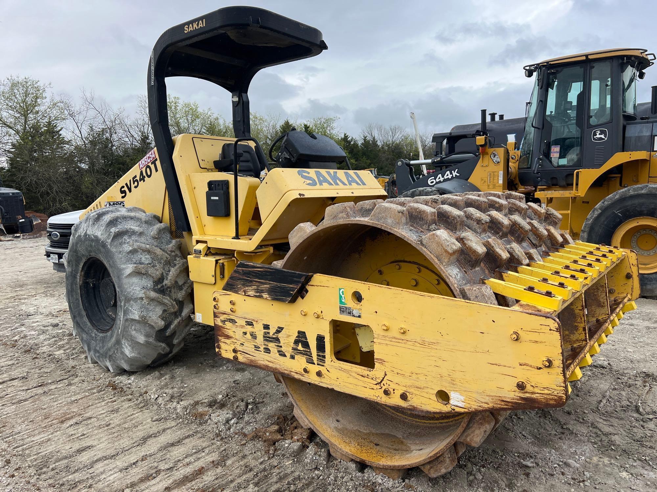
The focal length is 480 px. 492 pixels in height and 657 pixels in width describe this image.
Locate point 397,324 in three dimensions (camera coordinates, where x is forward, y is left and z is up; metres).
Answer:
(2.01, -0.29, -0.33)

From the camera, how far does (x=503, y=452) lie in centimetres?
255

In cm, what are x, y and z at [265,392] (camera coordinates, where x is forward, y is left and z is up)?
(335, 44, -102)

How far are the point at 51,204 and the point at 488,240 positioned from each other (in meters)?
21.5

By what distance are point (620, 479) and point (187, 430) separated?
2352 mm

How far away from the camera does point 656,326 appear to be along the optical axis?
4.77 metres

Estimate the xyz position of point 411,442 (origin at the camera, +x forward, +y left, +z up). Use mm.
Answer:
(2387, -413, -975)

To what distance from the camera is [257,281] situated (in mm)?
2480

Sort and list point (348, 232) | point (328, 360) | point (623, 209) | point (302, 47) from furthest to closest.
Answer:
1. point (623, 209)
2. point (302, 47)
3. point (348, 232)
4. point (328, 360)

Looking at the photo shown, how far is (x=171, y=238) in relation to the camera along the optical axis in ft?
12.1

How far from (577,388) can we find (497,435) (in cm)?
98

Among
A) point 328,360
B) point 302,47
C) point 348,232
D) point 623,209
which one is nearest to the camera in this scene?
point 328,360

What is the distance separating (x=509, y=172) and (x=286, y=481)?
21.1 ft

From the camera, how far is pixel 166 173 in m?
3.62

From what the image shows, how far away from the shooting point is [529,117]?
7770 mm

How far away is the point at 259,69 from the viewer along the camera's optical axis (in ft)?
13.6

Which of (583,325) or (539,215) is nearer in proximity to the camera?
(583,325)

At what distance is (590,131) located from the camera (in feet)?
22.4

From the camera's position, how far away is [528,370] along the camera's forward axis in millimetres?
1694

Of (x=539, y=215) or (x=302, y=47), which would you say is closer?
(x=539, y=215)

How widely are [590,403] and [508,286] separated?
1.70m

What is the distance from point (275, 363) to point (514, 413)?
5.10ft
